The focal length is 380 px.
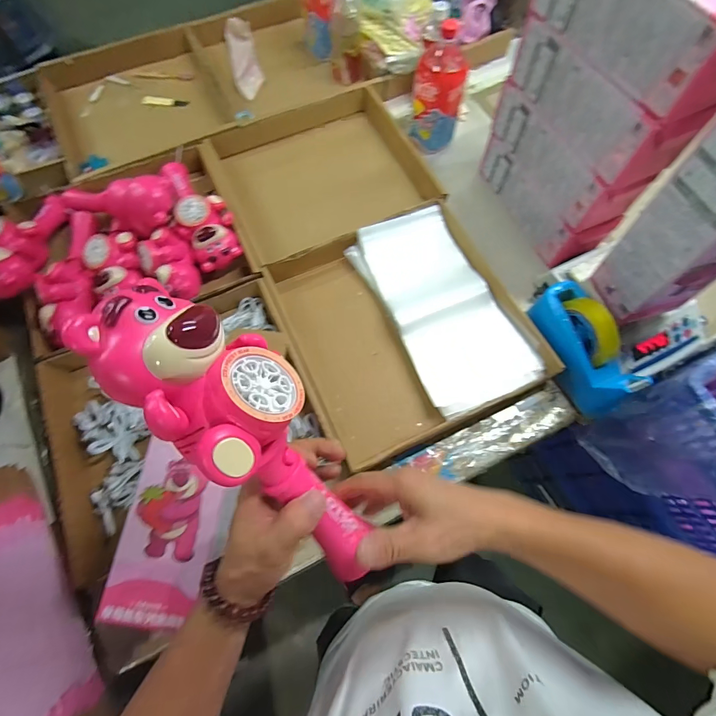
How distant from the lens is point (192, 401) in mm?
224

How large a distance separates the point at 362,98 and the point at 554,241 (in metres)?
0.516

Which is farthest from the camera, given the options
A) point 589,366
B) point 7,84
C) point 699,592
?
point 7,84

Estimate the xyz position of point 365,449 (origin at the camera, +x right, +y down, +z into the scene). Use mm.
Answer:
(11, 145, 592)

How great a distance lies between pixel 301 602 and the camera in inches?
44.74

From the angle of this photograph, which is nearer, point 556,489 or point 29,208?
point 29,208

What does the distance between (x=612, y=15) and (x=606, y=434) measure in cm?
59.6

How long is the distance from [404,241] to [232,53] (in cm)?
69.1

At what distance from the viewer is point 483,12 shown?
839 millimetres

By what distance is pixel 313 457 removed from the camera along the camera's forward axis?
0.298 meters

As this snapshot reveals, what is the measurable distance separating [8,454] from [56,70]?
844 mm

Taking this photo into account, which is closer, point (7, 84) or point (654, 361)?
point (654, 361)

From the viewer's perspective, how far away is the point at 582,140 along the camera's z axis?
0.539 m

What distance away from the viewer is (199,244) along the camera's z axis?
0.653m

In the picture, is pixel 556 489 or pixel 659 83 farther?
pixel 556 489

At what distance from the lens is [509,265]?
728 millimetres

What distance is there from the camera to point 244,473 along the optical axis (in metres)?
0.220

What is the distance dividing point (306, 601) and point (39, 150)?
1343 mm

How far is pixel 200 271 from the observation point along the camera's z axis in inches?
26.45

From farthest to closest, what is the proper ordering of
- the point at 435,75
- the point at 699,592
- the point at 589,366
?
the point at 435,75 > the point at 589,366 > the point at 699,592

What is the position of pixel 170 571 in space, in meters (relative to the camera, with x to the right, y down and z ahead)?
(-0.202, 0.229, 0.402)

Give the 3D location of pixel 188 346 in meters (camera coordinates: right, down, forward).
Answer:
(-0.099, -0.007, 0.220)

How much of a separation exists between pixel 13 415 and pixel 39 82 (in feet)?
2.453
